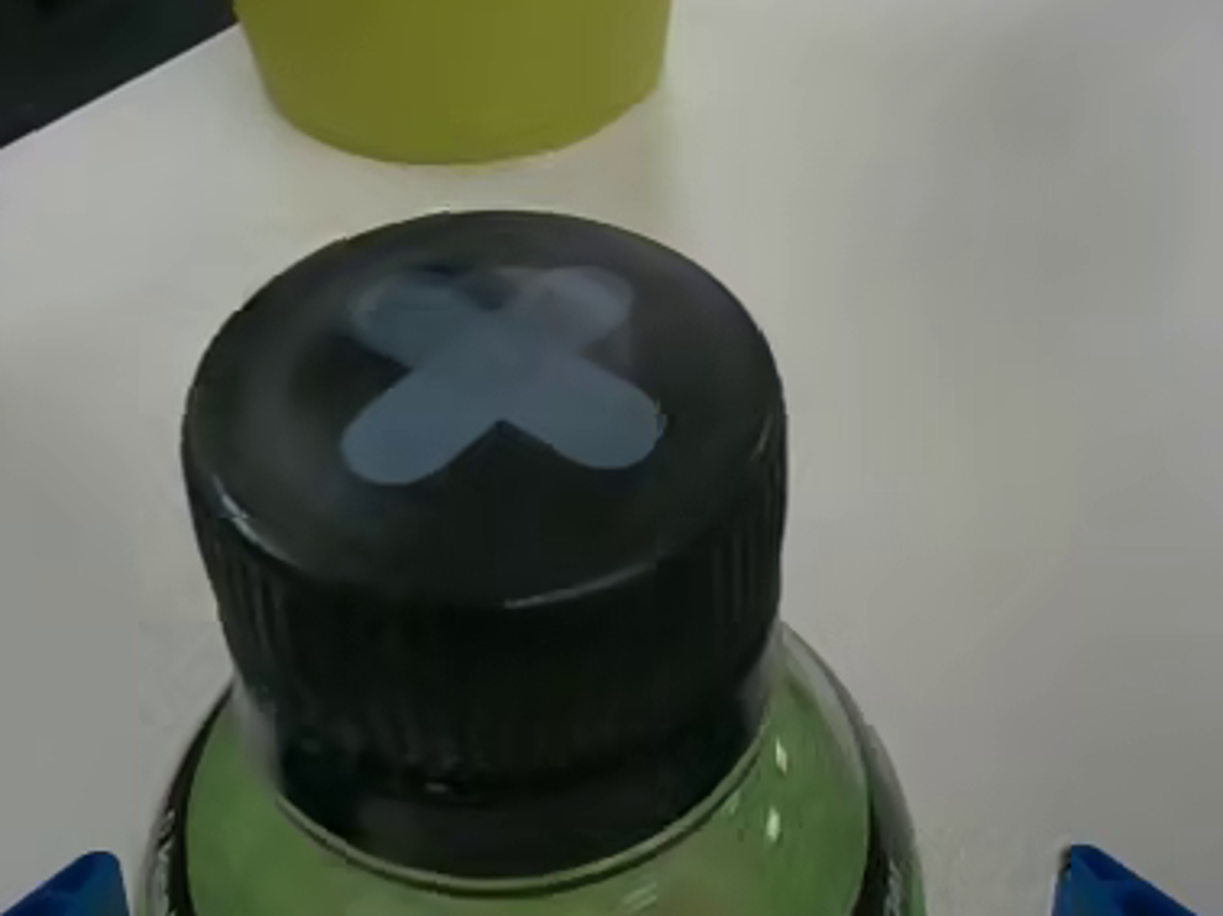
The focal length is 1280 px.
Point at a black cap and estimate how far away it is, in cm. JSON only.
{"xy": [441, 535], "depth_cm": 5.6}
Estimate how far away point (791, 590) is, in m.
0.317
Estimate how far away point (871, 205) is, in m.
0.431
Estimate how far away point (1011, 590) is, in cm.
31.7
